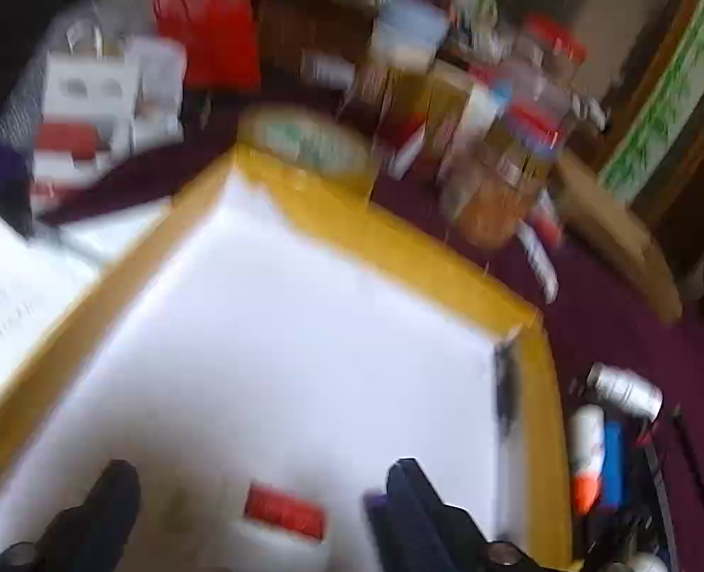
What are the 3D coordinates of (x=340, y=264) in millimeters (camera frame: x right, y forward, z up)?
(-7, 277, 13)

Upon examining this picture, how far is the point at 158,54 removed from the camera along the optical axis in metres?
0.851

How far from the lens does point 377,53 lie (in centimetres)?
40.7

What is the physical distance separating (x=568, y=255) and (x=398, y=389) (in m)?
0.398

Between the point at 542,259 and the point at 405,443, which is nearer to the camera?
the point at 405,443

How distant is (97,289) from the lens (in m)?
0.141

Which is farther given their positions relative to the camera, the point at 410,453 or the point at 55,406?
the point at 410,453

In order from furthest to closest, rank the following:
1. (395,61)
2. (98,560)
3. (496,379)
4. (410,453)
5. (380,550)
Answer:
1. (395,61)
2. (496,379)
3. (410,453)
4. (380,550)
5. (98,560)

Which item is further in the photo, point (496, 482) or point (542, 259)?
point (542, 259)

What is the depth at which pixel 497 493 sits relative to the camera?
214 millimetres

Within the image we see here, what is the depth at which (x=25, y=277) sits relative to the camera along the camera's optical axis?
0.565 ft

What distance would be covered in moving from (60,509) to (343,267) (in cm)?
20.8

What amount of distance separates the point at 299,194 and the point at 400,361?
11.6cm

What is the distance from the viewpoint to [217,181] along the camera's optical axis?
23.6cm

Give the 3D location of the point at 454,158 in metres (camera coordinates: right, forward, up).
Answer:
(0.104, 0.416, 0.127)

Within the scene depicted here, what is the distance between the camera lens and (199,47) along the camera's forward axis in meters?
0.883

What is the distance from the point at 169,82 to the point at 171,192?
32.46 inches

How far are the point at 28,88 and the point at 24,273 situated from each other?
2.970 ft

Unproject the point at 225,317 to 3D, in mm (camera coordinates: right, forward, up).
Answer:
(-60, 204, -15)

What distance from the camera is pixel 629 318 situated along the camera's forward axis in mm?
497

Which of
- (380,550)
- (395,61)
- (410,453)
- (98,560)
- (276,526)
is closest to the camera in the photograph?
(98,560)

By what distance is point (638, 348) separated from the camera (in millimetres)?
453

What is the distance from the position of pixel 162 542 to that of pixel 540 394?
0.710 feet
